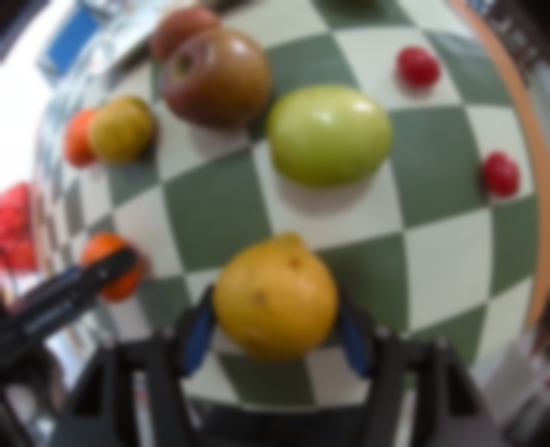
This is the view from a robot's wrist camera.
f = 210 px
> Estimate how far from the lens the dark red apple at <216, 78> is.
Around 7.7 cm
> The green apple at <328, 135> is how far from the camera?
Around 7.6 cm
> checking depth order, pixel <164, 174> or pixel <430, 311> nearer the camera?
Pixel <430, 311>
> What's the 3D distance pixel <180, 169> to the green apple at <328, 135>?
Around 10.1 cm
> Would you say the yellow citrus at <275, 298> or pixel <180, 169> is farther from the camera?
Pixel <180, 169>
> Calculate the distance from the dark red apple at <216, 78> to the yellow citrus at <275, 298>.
Around 9.6 cm
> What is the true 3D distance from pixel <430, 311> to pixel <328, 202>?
Around 9.5 cm
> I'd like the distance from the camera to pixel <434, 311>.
Around 9.8 cm
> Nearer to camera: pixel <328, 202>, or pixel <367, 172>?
Pixel <367, 172>
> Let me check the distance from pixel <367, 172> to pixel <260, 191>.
Around 5.9 cm
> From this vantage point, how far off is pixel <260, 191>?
Around 11.9 cm
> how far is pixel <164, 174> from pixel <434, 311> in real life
Around 20.3 cm
